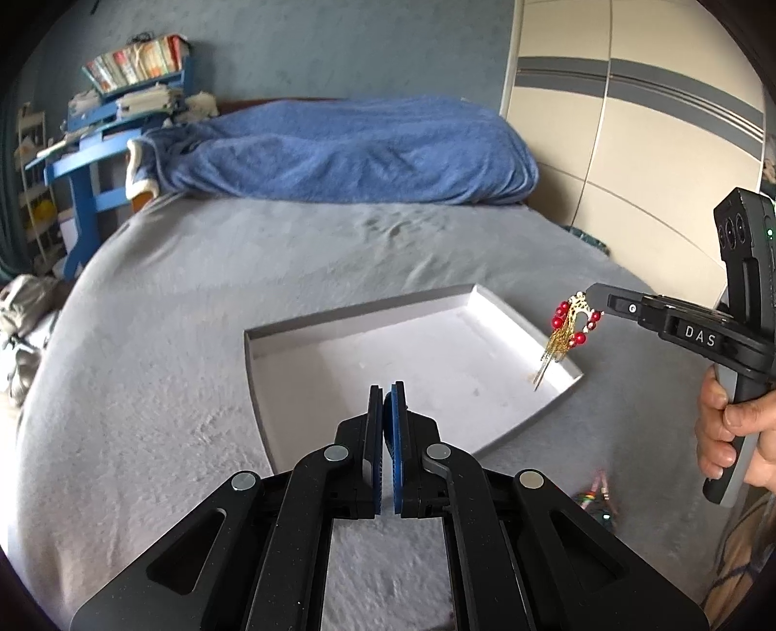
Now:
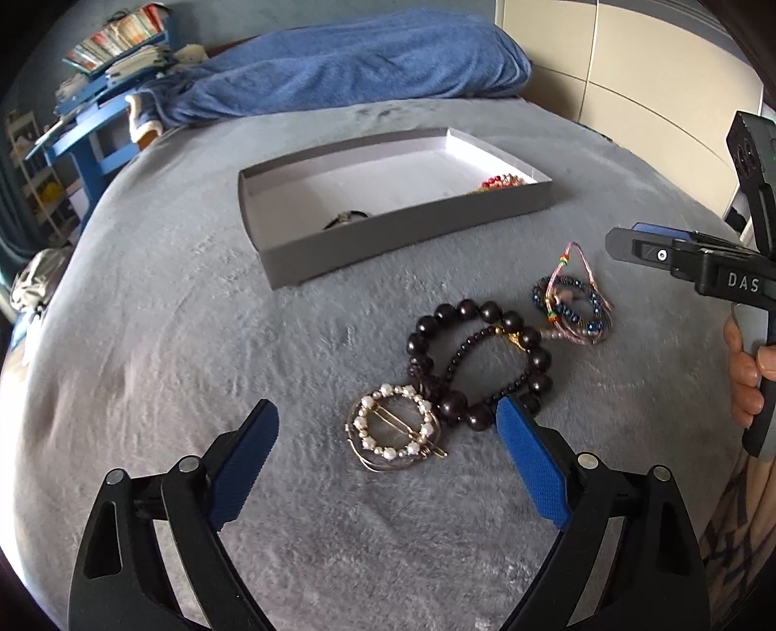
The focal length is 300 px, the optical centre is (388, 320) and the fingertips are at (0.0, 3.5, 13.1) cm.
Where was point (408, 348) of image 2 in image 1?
[450, 597]
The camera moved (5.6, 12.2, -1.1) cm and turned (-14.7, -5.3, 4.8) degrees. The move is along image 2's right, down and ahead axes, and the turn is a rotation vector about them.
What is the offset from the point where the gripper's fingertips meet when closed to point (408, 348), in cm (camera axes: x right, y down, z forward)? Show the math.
Match in image 1: (450, 597)
Lens distortion: too large to triangulate
Depth by eye ~ 17.0 cm
Right of the camera = (x - centre x) * depth / focal length = (408 - 388) * 17.0 / 300 = 1.1 cm
Down from the camera = (y - centre y) * depth / focal length = (348 - 320) * 17.0 / 300 = 1.6 cm
Offset = (right, down, depth) - fingertips = (1.1, 1.6, 17.0) - (0.0, 3.5, 13.1) = (1.1, -1.9, 3.9) cm
Between the fingers? no
